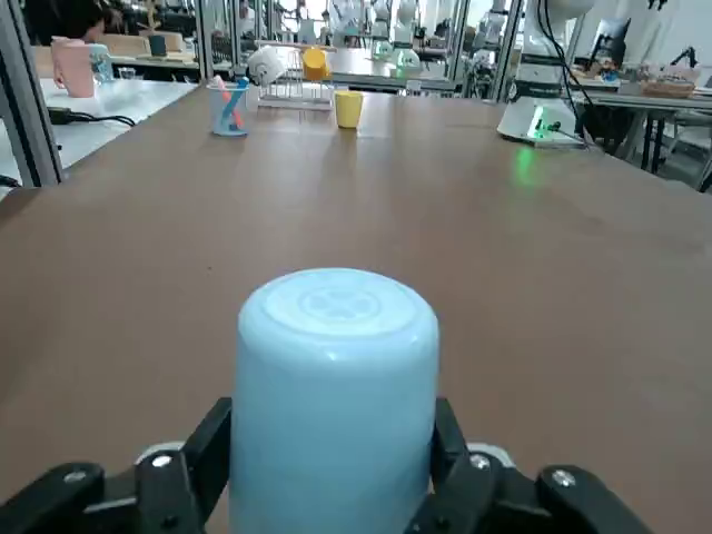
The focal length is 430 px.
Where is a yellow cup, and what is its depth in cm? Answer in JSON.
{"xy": [315, 67], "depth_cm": 129.6}
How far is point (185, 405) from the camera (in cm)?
30.4
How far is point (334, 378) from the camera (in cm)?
10.1
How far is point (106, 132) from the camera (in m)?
0.94
